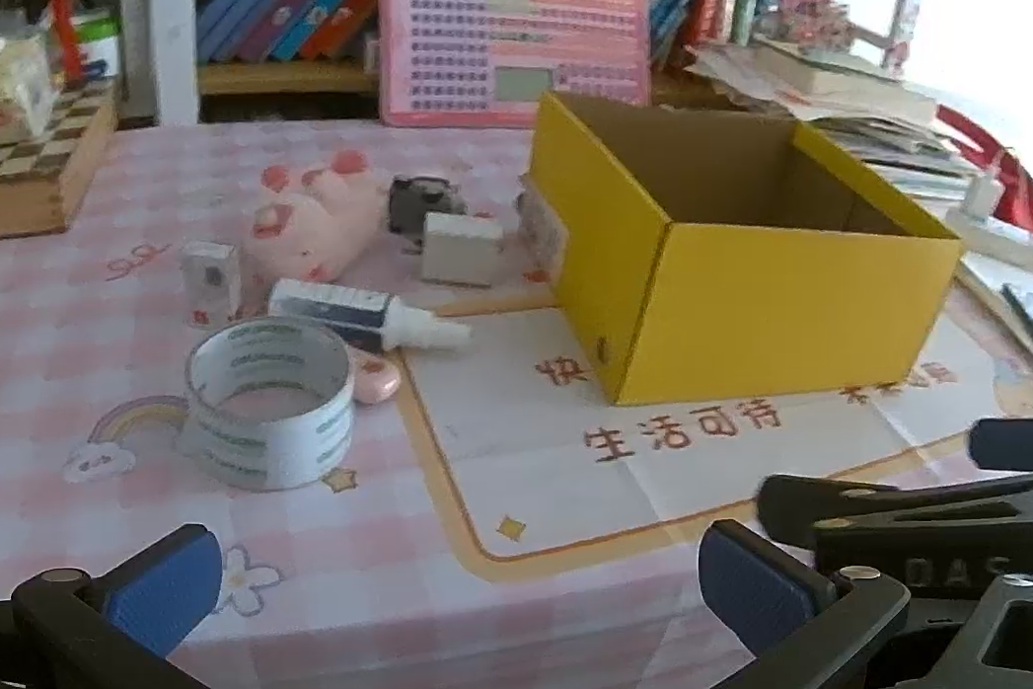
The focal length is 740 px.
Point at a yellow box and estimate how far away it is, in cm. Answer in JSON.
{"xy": [731, 256], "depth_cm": 36.9}
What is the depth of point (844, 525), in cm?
13.6
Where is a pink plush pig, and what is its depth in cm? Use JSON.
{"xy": [314, 224], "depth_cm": 44.9}
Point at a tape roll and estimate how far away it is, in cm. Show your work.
Location: (264, 353)
Endpoints: (189, 396), (352, 411)
Size in the image = √((352 - 189)² + (411 - 396)²) = 164 px
Actual size ≈ 7.8 cm
Distance from the camera = focal length · actual size / size in the image = 740 · 7.8 / 164 = 35.2 cm
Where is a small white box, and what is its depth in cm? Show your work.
Location: (462, 247)
Endpoints: (423, 246), (501, 253)
Size in the image = √((501 - 423)² + (253 - 246)²) = 78 px
Actual size ≈ 5.2 cm
Distance from the camera = focal length · actual size / size in the image = 740 · 5.2 / 78 = 49.3 cm
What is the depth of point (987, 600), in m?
0.07
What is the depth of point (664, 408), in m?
0.43
